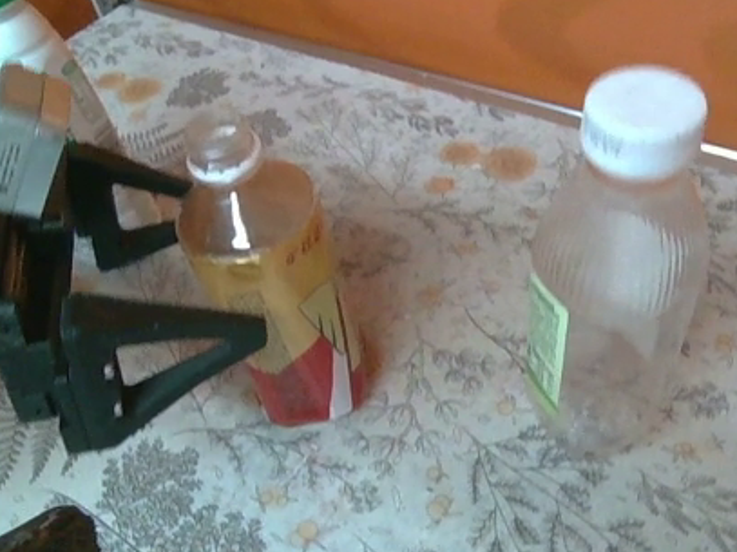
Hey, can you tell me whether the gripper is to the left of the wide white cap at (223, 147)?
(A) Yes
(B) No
B
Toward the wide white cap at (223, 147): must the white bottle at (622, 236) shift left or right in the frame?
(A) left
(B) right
A
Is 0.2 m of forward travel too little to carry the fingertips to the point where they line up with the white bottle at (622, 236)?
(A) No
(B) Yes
A
